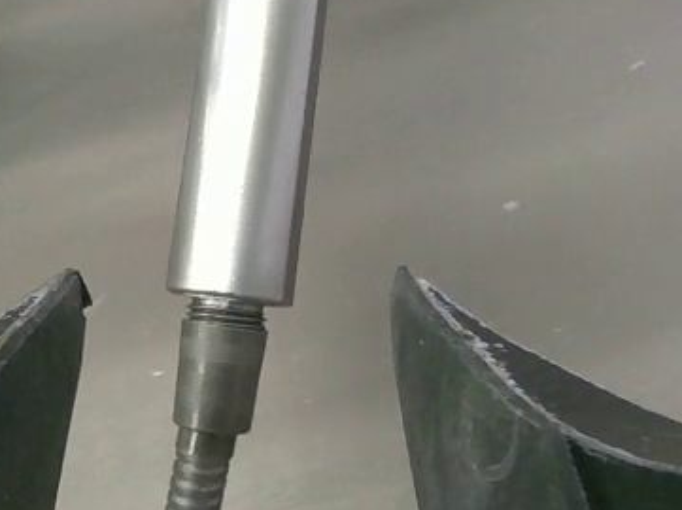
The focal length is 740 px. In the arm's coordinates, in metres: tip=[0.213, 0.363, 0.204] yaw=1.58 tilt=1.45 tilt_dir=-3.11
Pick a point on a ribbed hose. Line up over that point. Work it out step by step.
Ribbed hose: at (203, 454)
Spot straight below the gripper: (263, 352)
Offset right in the picture ≈ -0.014 m
Offset up in the picture ≈ -0.022 m
Picture right, in the arm's axes = (cos(yaw), sin(yaw)) = (cos(1.58), sin(1.58)) = (-0.009, 1.000)
Picture up, in the arm's axes = (-sin(yaw), cos(yaw)) = (-1.000, -0.009)
Move = offset right × picture right + offset up × picture up = -0.014 × (-0.009, 1.000) + (-0.022) × (-1.000, -0.009) = (0.022, -0.014) m
Target = tip + move = (0.213, 0.363) + (0.022, -0.014) = (0.235, 0.349) m
Distance to move = √(0.022² + (-0.014)²) = 0.026 m
Lined up before the move (within 0.02 m)? 0.026 ≥ 0.02, so no
